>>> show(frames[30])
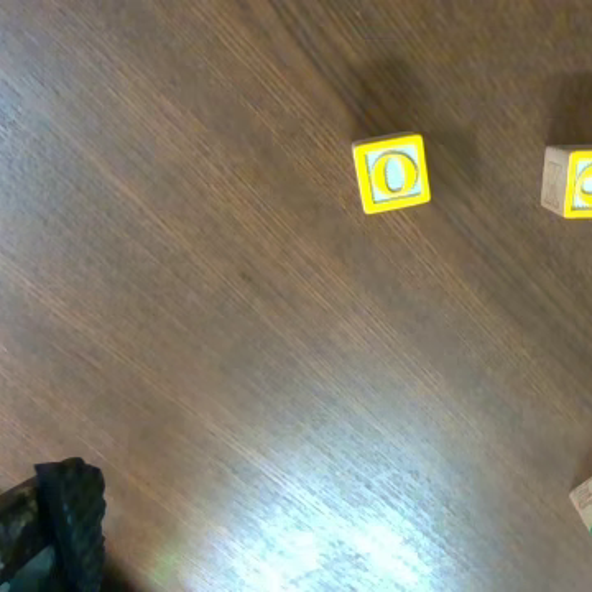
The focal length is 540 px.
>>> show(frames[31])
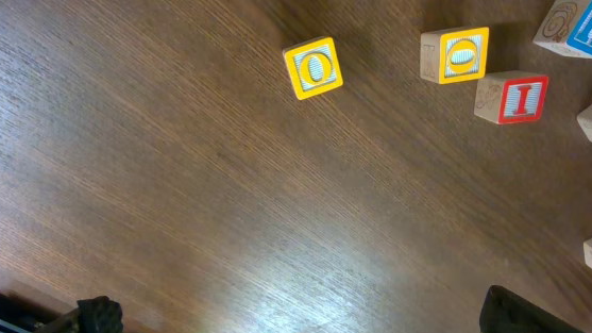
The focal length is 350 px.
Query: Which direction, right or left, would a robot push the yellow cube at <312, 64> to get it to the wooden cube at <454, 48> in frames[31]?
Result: right
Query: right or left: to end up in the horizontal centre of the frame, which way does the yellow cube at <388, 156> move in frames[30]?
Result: left
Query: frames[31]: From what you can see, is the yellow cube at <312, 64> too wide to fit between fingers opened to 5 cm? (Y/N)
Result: N
